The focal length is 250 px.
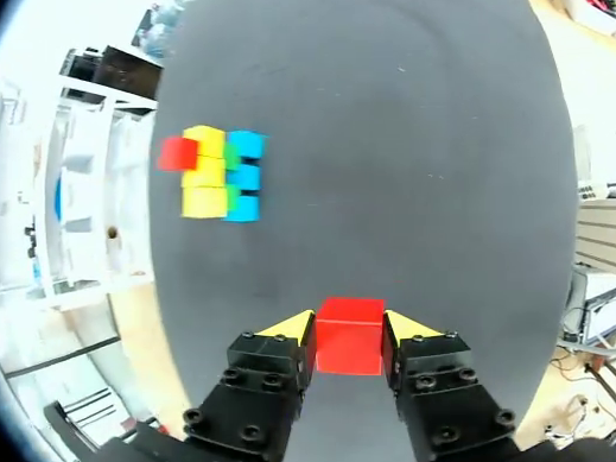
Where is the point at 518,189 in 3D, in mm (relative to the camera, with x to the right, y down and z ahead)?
(205, -40, 180)

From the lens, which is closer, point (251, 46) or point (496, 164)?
point (496, 164)

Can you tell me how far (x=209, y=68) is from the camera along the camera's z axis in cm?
34.0

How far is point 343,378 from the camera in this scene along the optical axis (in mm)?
282

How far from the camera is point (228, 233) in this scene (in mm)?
335

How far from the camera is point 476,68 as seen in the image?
181 millimetres

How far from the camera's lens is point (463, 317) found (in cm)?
21.5

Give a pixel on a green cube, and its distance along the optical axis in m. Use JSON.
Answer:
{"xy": [232, 152], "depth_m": 0.266}

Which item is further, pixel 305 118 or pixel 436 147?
pixel 305 118

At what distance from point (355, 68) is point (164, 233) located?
0.41 metres

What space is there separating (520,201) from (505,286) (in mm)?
90

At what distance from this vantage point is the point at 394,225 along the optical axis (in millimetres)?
240

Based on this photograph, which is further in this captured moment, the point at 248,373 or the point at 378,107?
the point at 378,107

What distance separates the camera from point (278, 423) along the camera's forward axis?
0.164 ft

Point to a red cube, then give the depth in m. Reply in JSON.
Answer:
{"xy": [349, 354], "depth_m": 0.099}

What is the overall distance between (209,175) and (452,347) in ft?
0.80

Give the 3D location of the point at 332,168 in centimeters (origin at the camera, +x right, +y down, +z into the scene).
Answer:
(2.6, -6.8, 26.2)

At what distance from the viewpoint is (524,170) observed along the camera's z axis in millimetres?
175

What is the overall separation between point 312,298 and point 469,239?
0.610 ft
